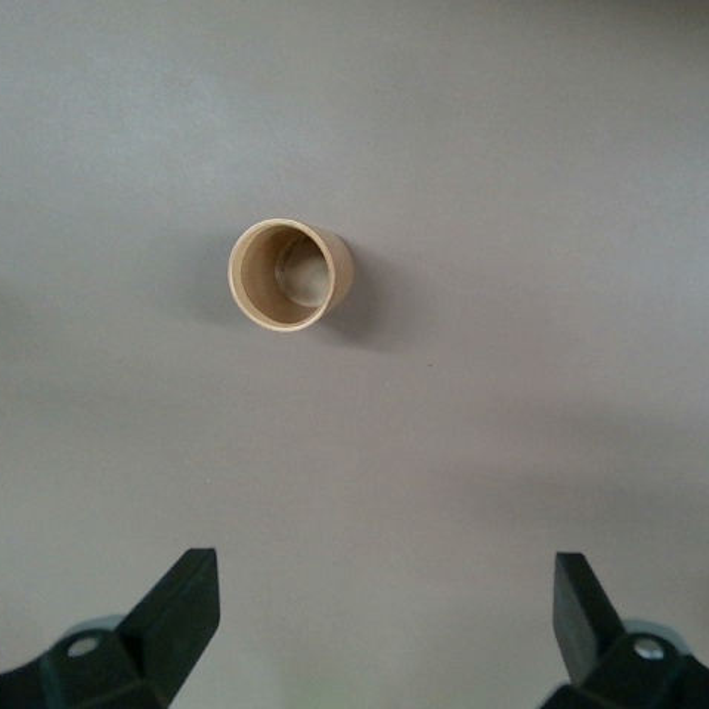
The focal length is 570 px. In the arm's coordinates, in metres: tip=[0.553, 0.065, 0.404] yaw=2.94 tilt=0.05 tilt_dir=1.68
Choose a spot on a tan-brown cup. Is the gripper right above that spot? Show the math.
Tan-brown cup: at (290, 273)
Spot straight below the gripper: (409, 351)
Gap right in the image: about -0.111 m
Gap up in the image: about 0.078 m
Image right, in the arm's axes = (cos(yaw), sin(yaw)) = (cos(2.94), sin(2.94)) = (-0.980, 0.200)
Image up, in the arm's axes = (-sin(yaw), cos(yaw)) = (-0.200, -0.980)
Move = gap right * image right + gap up * image up = -0.111 * (-0.980, 0.200) + 0.078 * (-0.200, -0.980) = (0.093, -0.099) m
New position = tip + move = (0.553, 0.065) + (0.093, -0.099) = (0.646, -0.034) m
Distance to move = sqrt(0.093^2 + (-0.099)^2) = 0.136 m
Lined up (within 0.02 m)? 0.136 >= 0.02, so no
